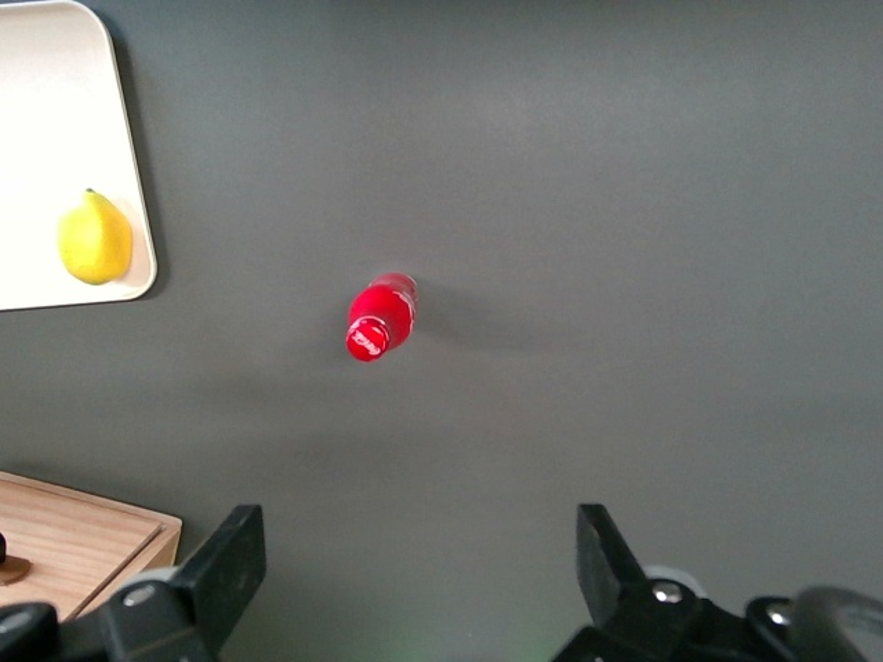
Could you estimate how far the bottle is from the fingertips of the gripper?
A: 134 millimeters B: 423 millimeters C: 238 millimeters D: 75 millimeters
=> C
